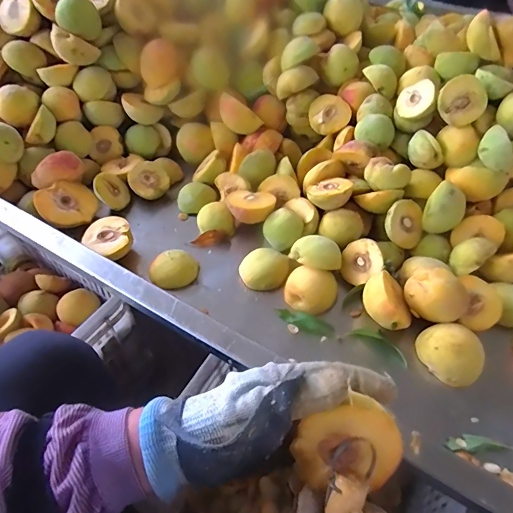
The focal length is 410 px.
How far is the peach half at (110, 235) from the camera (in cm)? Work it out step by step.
Endpoints: (89, 225), (131, 249)
Actual size ≈ 6.2 cm
Apparent size = sqrt((131 - 89)^2 + (249 - 225)^2) = 48 px
Depth = focal length * actual size / apparent size = 410 * 6.2 / 48 = 53.0 cm
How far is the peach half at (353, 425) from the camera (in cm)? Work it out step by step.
Endpoints: (290, 447), (403, 447)
Actual size ≈ 7.9 cm
Apparent size = 403 - 290 = 113 px
Depth = focal length * actual size / apparent size = 410 * 7.9 / 113 = 28.7 cm
